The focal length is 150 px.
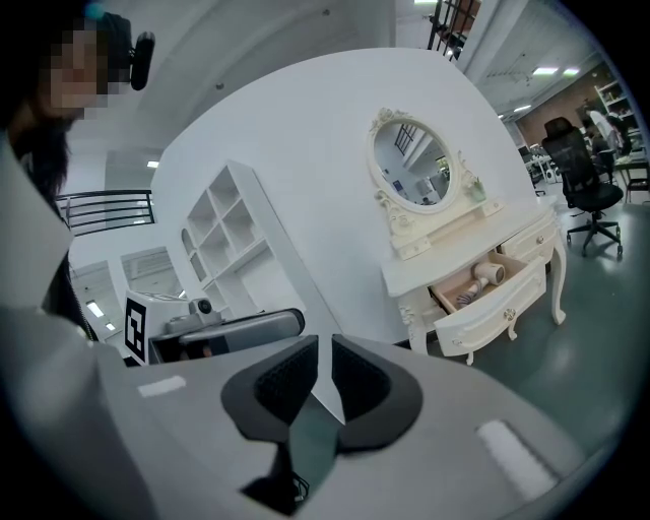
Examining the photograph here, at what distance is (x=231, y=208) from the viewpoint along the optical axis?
2.961 ft

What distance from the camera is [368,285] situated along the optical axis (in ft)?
3.365

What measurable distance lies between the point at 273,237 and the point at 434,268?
0.882 m

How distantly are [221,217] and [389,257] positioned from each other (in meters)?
1.177

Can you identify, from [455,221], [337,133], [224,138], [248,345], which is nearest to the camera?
[248,345]

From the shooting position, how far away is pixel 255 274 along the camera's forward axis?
4.118ft

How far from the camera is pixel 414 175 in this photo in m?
0.801

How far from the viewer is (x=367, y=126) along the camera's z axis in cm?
76.6

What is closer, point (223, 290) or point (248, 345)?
point (248, 345)

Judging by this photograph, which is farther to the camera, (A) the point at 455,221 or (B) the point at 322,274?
(B) the point at 322,274

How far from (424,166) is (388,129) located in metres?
0.318

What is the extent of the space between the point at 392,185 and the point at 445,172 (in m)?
0.367

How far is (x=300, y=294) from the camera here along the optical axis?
3.036 feet

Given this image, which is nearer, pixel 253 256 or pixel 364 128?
pixel 364 128

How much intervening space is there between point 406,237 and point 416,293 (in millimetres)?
409

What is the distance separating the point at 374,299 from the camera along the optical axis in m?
1.034

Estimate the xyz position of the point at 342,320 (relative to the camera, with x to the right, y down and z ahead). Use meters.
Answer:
(0.136, 0.468, 1.132)

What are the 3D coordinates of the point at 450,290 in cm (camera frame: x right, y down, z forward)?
(51.0, 12.7, 51.6)

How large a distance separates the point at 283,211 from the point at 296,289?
570 mm

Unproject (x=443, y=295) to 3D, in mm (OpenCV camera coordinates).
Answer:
(477, 142, 522)

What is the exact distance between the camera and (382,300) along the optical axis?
3.348 ft

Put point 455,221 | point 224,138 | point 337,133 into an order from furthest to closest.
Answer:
point 224,138 → point 337,133 → point 455,221

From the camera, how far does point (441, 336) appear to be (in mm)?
305
